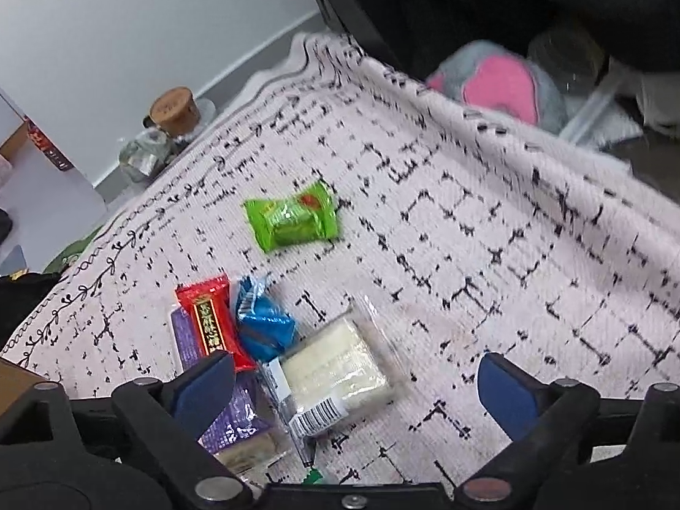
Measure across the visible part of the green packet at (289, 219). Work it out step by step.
Physical span: about 5.5 cm
Endpoints: (253, 229), (334, 207)
Span in pixels = sqrt((334 - 253)^2 + (229 - 207)^2) = 84 px
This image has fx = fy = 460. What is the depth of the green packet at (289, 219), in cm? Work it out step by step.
Distance from the camera = focal length * physical span / span in pixels = 460 * 5.5 / 84 = 30.1 cm
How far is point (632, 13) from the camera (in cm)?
19.6
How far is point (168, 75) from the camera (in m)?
1.211
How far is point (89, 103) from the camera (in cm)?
111.6
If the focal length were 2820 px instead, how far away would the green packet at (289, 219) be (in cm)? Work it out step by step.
Distance from the camera = focal length * physical span / span in pixels = 2820 * 5.5 / 84 = 184.6 cm
